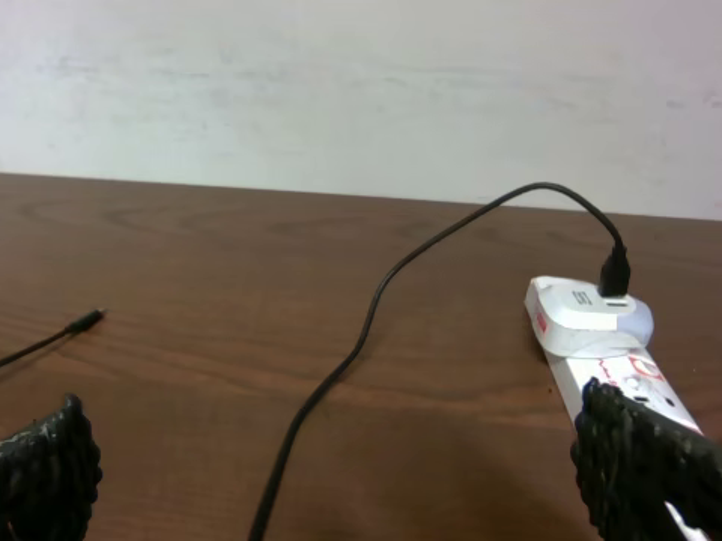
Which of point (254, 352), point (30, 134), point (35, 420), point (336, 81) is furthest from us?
point (30, 134)

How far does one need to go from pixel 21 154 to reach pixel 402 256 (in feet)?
1.753

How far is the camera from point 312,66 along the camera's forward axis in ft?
1.808

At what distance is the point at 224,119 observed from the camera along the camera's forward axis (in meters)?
0.584

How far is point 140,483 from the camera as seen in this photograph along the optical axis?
0.862 ft

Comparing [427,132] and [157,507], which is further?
[427,132]

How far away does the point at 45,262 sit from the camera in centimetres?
45.3

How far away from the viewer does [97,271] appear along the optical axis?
1.460 ft

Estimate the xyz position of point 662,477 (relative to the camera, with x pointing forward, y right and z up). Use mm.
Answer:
(71, 42, -29)

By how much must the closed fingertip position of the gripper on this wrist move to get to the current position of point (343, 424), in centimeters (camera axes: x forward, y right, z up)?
(21.4, -0.4, -6.3)

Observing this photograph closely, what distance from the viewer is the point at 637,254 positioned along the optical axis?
523mm

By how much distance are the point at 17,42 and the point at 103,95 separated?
0.114m

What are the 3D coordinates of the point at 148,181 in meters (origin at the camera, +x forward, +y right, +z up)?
(0.630, -0.284, 0.119)

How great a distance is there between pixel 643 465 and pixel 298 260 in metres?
0.416

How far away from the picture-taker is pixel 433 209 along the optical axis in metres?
0.598

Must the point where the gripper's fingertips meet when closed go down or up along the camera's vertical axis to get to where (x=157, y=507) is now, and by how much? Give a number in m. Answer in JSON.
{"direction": "down", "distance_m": 0.092}

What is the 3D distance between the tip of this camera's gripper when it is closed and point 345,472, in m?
0.201

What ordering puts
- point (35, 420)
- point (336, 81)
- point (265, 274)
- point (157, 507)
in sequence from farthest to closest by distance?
point (336, 81), point (265, 274), point (35, 420), point (157, 507)

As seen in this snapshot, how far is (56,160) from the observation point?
2.043 ft

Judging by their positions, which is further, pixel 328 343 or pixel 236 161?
pixel 236 161

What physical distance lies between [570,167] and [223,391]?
479 mm

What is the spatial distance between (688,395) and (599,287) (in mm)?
97

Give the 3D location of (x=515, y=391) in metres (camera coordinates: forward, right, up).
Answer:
(0.343, 0.105, -0.083)

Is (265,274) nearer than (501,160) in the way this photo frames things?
Yes

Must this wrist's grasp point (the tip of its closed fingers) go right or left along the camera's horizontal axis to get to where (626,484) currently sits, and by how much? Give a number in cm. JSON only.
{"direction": "right", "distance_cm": 5.0}

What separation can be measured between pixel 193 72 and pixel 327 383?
1.379 ft

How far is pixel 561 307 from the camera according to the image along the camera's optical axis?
1.088ft
